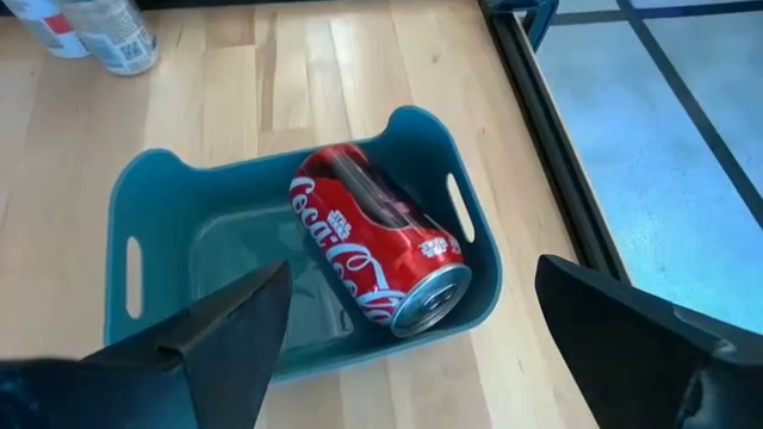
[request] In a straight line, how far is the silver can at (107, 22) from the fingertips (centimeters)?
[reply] Straight-line range from the fingertips to the silver can at (107, 22): 35.3 cm.
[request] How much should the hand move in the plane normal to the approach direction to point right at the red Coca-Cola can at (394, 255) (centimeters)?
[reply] The sideways and vertical offset from the gripper's axis to the red Coca-Cola can at (394, 255) is 0.3 cm to the left and 3.3 cm down.
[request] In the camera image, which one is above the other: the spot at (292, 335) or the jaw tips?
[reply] The jaw tips appear above the spot at (292, 335) in the camera image.
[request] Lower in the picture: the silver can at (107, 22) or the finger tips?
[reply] The finger tips are lower in the picture.
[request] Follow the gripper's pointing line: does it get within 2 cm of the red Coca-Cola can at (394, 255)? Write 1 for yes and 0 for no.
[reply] 0
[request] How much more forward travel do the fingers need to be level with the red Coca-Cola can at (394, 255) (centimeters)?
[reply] The red Coca-Cola can at (394, 255) lies ahead of the gripper tips, along the gripper axis, by 8.1 cm.
